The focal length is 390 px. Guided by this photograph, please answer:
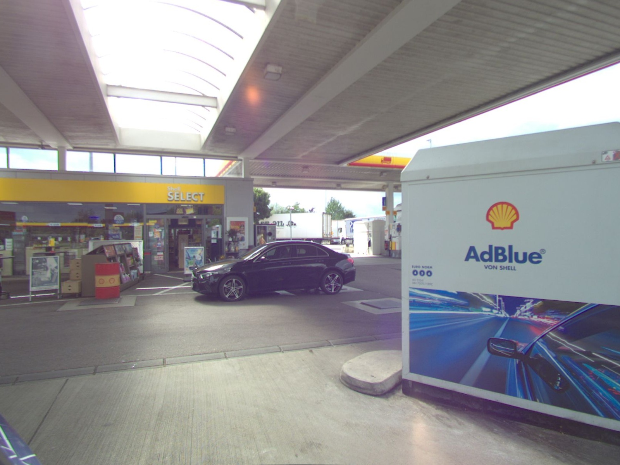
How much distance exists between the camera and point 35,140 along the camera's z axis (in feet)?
44.7

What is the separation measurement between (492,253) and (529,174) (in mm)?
667

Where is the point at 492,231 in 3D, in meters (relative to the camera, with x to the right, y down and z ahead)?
(1.52, -0.01, 3.25)

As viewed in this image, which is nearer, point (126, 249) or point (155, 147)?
point (126, 249)

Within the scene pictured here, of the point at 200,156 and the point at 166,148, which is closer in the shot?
the point at 166,148

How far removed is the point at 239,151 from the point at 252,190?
77.7 inches

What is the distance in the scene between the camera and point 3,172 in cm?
1384

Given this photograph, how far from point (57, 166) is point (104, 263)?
6835 millimetres

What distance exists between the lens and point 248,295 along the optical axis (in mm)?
10439

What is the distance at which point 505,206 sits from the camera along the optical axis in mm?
3212

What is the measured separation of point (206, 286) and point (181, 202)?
7.81m

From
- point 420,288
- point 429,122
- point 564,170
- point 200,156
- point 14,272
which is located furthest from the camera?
point 200,156

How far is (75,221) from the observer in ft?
70.0

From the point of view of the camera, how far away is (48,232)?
22236 mm

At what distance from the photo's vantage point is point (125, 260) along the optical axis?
12105 mm

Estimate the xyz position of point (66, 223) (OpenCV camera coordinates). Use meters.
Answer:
(-15.11, -0.52, 23.75)

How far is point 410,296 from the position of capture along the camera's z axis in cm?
1008

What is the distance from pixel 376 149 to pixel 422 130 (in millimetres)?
13045

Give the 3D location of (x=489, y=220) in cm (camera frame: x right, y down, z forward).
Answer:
(149, -10, 325)

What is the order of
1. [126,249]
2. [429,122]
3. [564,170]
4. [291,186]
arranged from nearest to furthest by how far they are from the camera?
[564,170] → [429,122] → [126,249] → [291,186]

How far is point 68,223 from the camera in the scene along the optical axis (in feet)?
78.0

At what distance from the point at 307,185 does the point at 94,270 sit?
18912 mm

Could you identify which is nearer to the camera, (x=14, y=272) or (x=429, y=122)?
(x=429, y=122)
